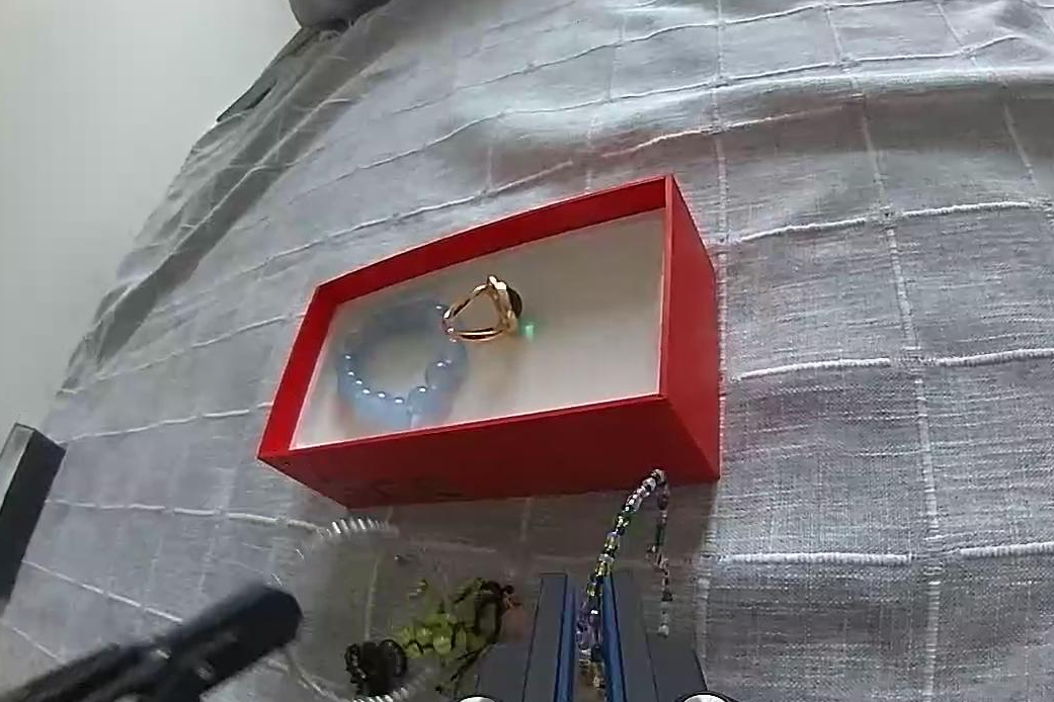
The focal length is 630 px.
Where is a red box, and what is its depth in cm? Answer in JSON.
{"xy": [606, 443], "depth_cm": 18.9}
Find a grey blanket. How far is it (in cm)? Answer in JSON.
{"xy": [1023, 133], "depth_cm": 21.0}
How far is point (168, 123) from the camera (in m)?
1.195
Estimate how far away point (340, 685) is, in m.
0.236
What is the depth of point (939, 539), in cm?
16.8
